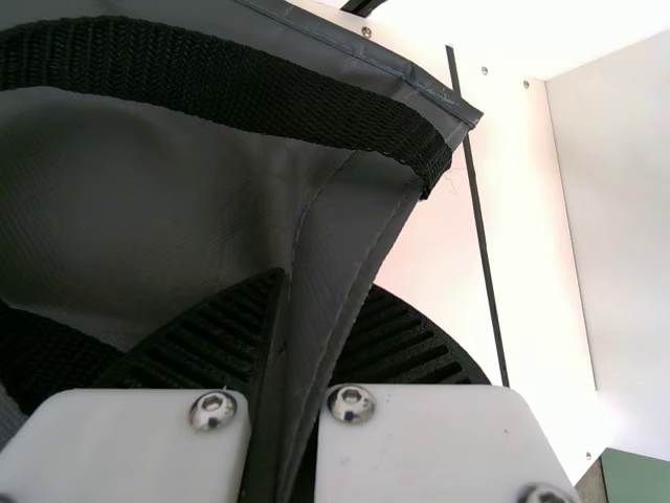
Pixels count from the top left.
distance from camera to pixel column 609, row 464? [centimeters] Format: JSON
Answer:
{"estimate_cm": 182.5}
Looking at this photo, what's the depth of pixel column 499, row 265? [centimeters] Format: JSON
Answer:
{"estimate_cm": 59.2}
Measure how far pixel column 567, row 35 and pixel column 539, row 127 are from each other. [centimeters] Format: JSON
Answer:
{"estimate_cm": 15.5}
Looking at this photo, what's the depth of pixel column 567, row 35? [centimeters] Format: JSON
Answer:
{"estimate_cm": 60.9}
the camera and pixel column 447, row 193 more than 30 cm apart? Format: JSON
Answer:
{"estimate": true}
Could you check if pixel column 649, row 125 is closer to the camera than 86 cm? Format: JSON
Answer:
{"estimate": true}
